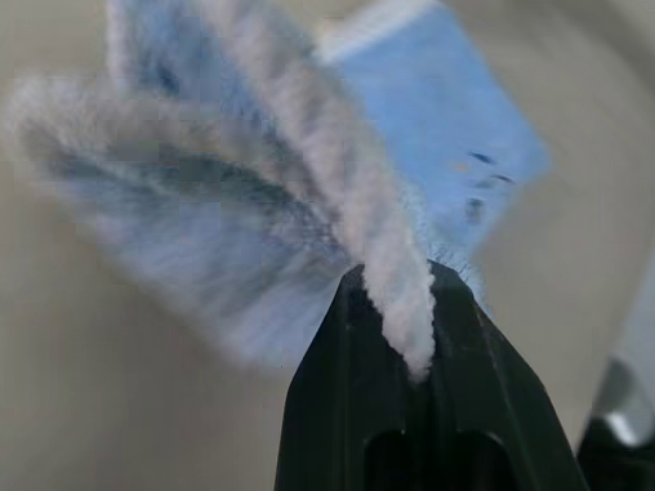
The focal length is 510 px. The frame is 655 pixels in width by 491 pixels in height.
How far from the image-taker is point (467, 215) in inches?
10.16

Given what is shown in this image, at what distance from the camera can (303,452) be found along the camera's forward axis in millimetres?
58

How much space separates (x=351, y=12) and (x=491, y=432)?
24.9 centimetres

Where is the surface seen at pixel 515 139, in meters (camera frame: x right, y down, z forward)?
(0.110, -0.062, 0.292)

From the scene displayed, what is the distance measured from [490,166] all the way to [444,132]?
0.115 feet

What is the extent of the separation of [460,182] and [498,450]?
0.217m

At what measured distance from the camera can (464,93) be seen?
0.916ft

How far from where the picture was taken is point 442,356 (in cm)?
6.4

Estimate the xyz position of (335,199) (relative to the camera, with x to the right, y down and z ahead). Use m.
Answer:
(0.001, -0.006, 0.069)

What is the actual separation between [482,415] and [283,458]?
24mm

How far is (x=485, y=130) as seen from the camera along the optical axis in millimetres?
280

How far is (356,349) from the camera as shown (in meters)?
0.065

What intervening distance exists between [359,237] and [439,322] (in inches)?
0.61

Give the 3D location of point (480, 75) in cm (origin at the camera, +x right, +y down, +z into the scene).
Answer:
(8.9, -10.0, 29.0)

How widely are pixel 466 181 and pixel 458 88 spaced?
2.21 inches

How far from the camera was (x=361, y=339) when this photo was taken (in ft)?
0.216

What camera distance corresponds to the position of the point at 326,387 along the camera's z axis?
0.204 ft

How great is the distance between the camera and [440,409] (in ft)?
0.202
